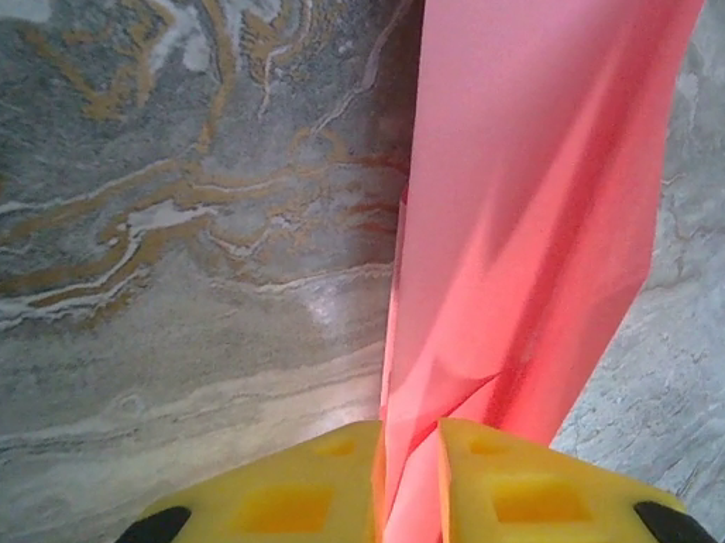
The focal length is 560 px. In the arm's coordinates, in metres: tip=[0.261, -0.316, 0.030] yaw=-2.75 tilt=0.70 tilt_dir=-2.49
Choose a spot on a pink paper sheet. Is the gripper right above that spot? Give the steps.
Pink paper sheet: at (560, 10)
Going straight down, the gripper lands at: (355, 408)
Offset right in the picture ≈ 0.049 m
Offset up in the picture ≈ 0.073 m
Picture right, in the arm's axes = (cos(yaw), sin(yaw)) = (cos(-2.75), sin(-2.75)) = (-0.924, -0.382)
Picture up, in the arm's axes = (-sin(yaw), cos(yaw)) = (0.382, -0.924)
Move = offset right · picture right + offset up · picture up = 0.049 · (-0.924, -0.382) + 0.073 · (0.382, -0.924) = (-0.017, -0.086) m
New position = tip + move = (0.261, -0.316) + (-0.017, -0.086) = (0.244, -0.402) m
Distance to move = √((-0.017)² + (-0.086)²) = 0.088 m
Lined up (within 0.02 m)? 0.088 ≥ 0.02, so no
